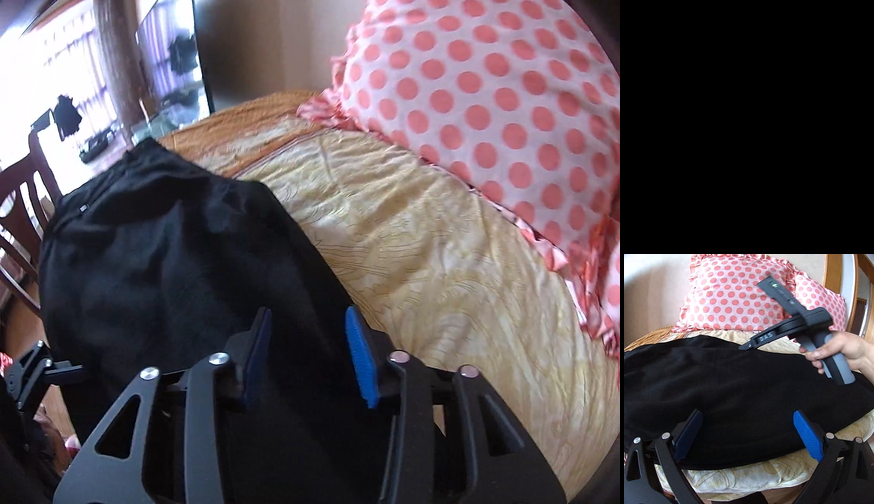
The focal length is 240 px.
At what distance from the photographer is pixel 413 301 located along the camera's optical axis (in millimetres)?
146

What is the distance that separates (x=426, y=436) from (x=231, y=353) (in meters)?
0.07

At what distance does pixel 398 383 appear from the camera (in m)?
0.07

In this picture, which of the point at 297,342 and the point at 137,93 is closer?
the point at 297,342

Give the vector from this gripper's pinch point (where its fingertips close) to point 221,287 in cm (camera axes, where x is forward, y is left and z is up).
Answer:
(1.1, 5.6, 1.6)

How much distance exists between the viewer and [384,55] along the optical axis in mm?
214

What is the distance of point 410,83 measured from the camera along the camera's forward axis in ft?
0.70

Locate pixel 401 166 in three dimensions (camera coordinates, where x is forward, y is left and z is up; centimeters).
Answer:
(22.7, -9.6, 9.1)

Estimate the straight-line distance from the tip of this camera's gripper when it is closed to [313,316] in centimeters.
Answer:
0.2

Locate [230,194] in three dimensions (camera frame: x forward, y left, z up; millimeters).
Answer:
(190, 67, 50)

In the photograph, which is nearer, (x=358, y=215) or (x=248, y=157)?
(x=358, y=215)

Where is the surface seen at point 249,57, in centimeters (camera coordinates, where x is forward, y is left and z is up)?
(51.5, 17.7, 58.1)

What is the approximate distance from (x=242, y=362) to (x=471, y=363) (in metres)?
0.14

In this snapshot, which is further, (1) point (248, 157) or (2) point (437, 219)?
(1) point (248, 157)

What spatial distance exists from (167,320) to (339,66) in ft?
1.41

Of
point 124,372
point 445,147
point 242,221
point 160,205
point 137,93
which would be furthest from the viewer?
point 137,93

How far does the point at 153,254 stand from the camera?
0.16 m

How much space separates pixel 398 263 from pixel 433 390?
108mm

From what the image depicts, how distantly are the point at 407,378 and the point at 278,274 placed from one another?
0.10m

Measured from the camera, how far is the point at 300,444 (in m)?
0.09

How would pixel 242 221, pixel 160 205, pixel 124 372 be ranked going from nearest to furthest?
pixel 124 372
pixel 242 221
pixel 160 205

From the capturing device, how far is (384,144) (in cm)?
26.2

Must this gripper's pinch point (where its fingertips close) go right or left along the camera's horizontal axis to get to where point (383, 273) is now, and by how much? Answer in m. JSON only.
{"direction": "right", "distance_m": 0.050}

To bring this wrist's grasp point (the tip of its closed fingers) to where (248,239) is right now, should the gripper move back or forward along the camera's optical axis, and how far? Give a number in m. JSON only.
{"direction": "forward", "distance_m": 0.033}

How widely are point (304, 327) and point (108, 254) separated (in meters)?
0.19

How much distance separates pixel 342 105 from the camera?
1.063ft

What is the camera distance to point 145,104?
142.0 centimetres
